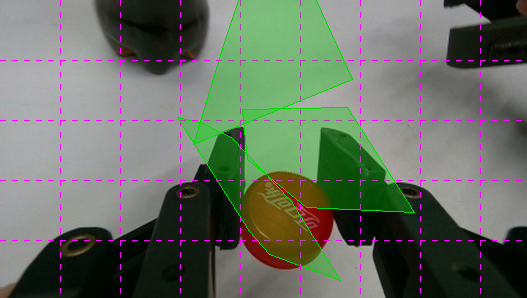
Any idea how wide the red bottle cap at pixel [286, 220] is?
Roughly 0.030 m.
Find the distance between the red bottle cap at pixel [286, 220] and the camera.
Roughly 0.086 m.
